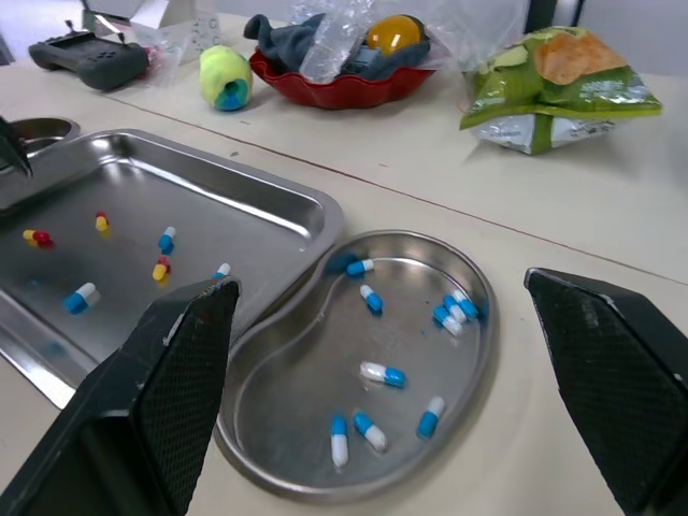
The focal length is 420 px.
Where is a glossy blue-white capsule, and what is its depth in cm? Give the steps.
Location: (371, 298)
Endpoints: (362, 285), (380, 312)
Apparent size = √((380 − 362)² + (312 − 285)²) = 32 px
True size ≈ 2.1 cm
Depth = focal length × true size / apparent size = 420 × 2.1 / 32 = 27.6 cm
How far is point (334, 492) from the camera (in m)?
0.171
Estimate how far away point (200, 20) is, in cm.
63.1
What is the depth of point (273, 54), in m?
0.502
